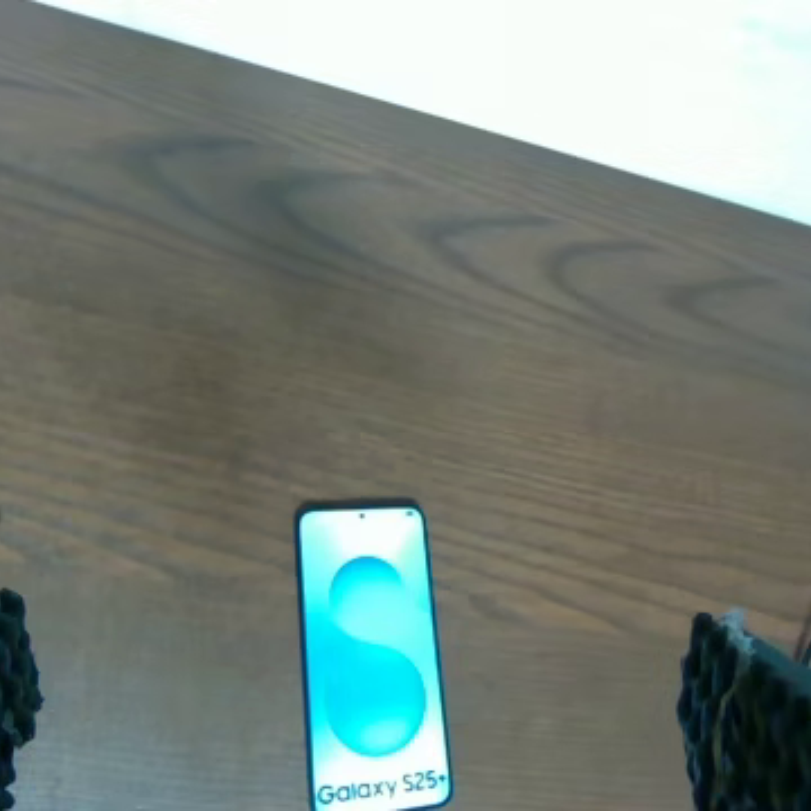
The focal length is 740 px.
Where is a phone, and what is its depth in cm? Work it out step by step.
Pixel: (377, 742)
Edge pixels: (302, 659), (437, 652)
Size in the image = sqrt((437 - 302)^2 + (659 - 652)^2) = 135 px
Physical size ≈ 7.4 cm
Distance from the camera = focal length * physical size / size in the image = 740 * 7.4 / 135 = 40.6 cm
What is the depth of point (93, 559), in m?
0.37
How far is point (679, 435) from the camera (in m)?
0.50
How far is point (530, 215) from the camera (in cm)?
53.0
